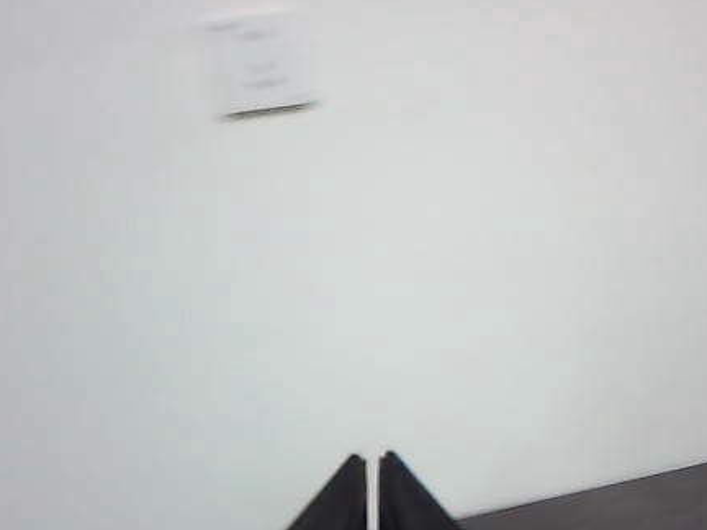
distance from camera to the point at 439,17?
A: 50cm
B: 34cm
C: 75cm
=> C: 75cm
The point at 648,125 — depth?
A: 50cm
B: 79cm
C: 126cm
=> B: 79cm
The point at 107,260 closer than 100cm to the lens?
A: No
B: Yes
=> B: Yes
